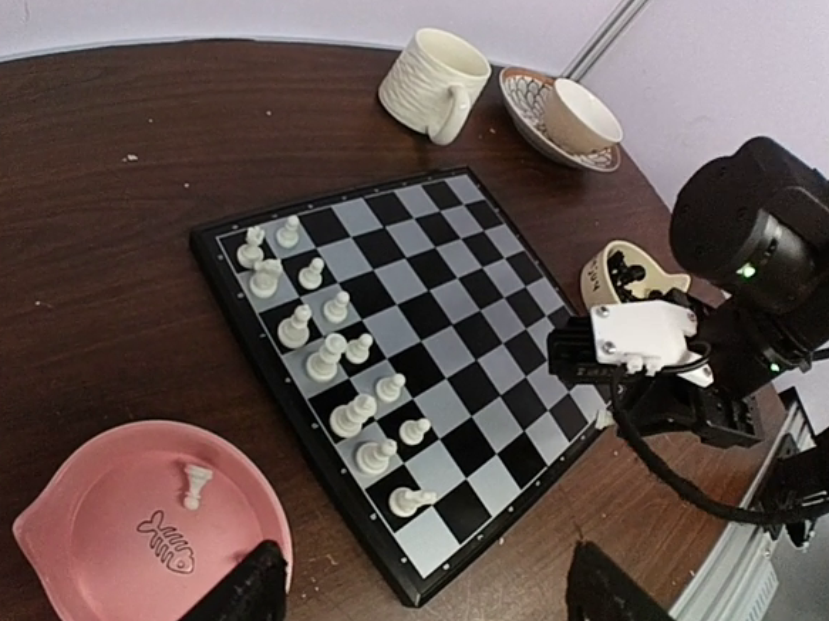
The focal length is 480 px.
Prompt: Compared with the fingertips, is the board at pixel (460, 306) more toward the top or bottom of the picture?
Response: Top.

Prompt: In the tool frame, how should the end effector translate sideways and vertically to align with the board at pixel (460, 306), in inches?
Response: Right 0.9 in, down 2.1 in.

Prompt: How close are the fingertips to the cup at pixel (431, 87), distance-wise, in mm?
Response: Approx. 446 mm.

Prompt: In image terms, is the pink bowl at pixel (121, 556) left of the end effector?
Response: Yes.

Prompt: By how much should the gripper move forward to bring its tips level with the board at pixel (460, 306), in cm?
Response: Approx. 27.6 cm.

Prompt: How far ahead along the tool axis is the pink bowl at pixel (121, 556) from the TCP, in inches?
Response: Approx. 2.4 in.

